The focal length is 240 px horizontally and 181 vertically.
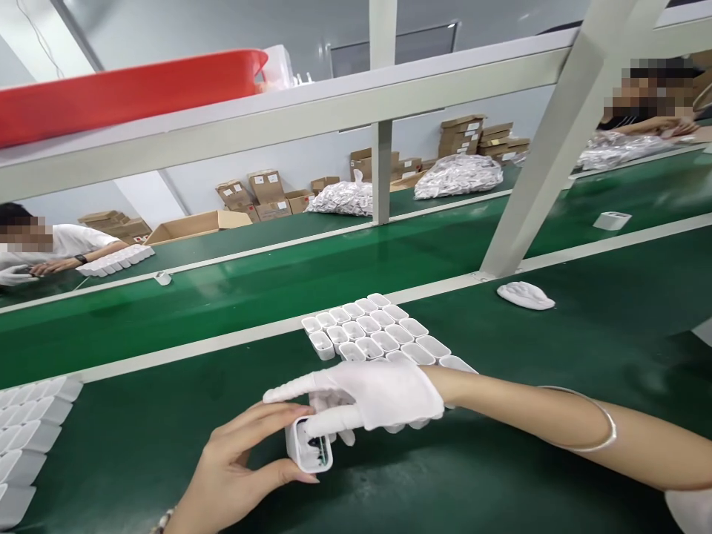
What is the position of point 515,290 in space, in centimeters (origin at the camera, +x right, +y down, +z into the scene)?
(26.7, 5.4, 52.4)

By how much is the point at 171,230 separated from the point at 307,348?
1.489 meters

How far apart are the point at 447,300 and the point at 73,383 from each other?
0.751 m

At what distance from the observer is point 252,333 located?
1.380 feet

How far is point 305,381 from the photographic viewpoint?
210 millimetres

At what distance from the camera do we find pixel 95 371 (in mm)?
331

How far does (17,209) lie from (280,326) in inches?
51.35

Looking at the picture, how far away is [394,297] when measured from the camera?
520mm

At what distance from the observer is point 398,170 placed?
3.798m

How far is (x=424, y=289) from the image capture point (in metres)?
0.550

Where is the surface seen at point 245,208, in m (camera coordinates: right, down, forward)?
(-1.450, -1.056, 2.893)

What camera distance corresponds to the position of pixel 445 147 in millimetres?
4199

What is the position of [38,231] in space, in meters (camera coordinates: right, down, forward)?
(-1.342, -0.208, 0.664)

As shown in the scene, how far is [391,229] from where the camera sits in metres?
0.869

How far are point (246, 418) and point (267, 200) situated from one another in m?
3.374

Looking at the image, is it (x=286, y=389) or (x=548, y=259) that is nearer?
(x=286, y=389)

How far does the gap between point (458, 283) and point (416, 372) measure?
40.2 cm

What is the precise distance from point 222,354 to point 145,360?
157mm

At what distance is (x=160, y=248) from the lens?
883 mm
